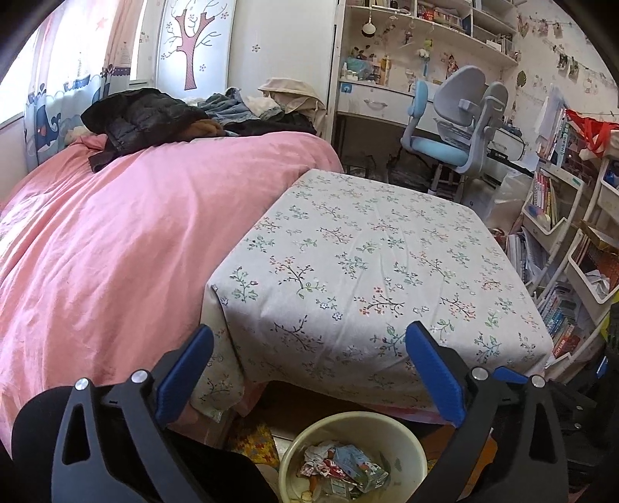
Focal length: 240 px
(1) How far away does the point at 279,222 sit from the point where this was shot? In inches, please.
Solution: Approximately 14.5 in.
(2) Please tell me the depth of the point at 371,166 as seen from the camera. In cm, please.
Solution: I'd estimate 155.6 cm.
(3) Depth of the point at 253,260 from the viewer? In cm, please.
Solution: Somewhere near 28.4 cm.
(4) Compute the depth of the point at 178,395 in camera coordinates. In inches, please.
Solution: Somewhere near 2.7 in.
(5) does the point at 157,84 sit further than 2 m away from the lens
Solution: nope
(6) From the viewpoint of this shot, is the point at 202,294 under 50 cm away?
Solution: yep
